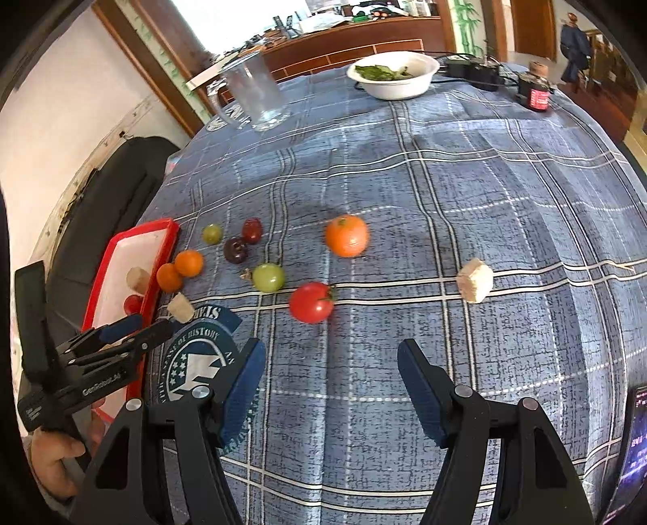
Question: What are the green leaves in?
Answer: bowl

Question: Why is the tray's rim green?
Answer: The tray's rim is red, not green.

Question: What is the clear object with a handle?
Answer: a glass pitcher

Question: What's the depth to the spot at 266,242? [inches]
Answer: 9.8 inches

